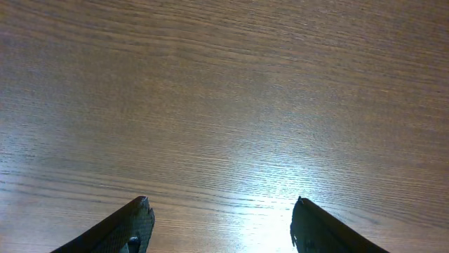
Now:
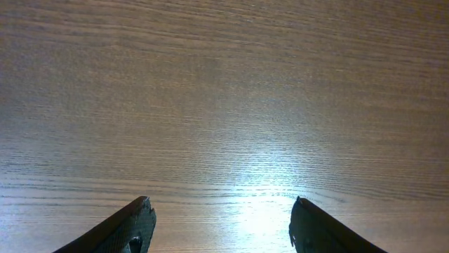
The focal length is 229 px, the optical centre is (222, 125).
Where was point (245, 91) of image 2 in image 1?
[290, 106]
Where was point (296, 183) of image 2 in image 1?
[331, 200]
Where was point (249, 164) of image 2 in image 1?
[285, 178]
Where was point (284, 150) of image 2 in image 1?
[322, 166]
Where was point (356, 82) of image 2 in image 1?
[401, 103]
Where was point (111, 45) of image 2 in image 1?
[169, 55]
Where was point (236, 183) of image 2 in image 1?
[271, 196]
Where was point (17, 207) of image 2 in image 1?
[65, 200]
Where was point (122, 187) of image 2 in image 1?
[162, 191]
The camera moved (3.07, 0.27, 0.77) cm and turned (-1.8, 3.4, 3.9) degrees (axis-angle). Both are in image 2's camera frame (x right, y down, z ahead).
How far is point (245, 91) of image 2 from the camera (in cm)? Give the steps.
Same point in image 1: (290, 106)
Lens distortion: small
With the camera's turn undone = (290, 106) rotated by (1.8, -3.4, -3.9) degrees = (274, 95)
Parallax in x = 274 − 245 = 29 px
Pixels from centre = 274 − 222 = 52 px
Depth = (focal length × move right − pixels from centre × move ahead) / parallax = (229 × 3.07 − 52 × 0.77) / 29 = (703.03 − 40.04) / 29 = 662.99 / 29 = 22.9 cm
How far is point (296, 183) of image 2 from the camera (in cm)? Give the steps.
Same point in image 1: (331, 200)
Lens distortion: small
With the camera's turn undone = (331, 200) rotated by (1.8, -3.4, -3.9) degrees = (318, 183)
Parallax in x = 318 − 296 = 22 px
Pixels from centre = 318 − 222 = 96 px
Depth = (focal length × move right − pixels from centre × move ahead) / parallax = (229 × 3.07 − 96 × 0.77) / 22 = (703.03 − 73.92) / 22 = 629.11 / 22 = 28.6 cm
